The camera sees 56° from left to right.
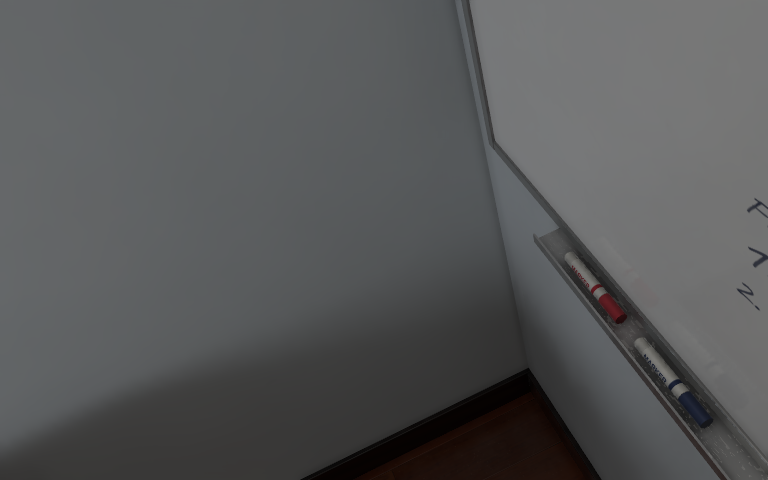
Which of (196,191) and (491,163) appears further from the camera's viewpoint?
(491,163)

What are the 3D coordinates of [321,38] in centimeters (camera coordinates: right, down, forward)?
(-9.5, -30.5, 109.4)

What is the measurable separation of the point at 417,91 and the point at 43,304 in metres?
0.73

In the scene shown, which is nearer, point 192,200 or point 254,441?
point 192,200

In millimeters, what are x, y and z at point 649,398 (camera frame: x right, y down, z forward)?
(404, 241, 1097)

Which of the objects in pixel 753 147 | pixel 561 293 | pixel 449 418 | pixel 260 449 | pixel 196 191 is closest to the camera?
pixel 753 147

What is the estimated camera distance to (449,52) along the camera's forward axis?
1.19 m

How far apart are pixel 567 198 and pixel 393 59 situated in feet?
1.21

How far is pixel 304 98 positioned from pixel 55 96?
362 mm

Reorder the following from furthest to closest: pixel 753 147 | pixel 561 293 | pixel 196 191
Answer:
1. pixel 561 293
2. pixel 196 191
3. pixel 753 147

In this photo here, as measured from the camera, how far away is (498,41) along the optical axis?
1.00 m

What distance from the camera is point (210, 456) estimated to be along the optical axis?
1669 mm

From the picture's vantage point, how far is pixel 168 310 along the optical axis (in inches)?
52.56

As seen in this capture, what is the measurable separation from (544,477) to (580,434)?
0.20 meters

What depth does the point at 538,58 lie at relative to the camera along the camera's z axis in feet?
2.92

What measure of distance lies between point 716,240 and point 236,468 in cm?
136.7

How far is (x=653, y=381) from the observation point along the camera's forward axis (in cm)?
88.9

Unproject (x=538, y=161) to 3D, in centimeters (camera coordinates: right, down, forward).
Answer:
(22.7, -11.5, 106.1)

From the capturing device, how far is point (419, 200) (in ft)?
4.54

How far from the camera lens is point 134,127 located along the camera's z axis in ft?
3.54

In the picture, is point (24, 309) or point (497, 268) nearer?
point (24, 309)

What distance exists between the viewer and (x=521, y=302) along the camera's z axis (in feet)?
5.41

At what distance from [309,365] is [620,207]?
911 millimetres
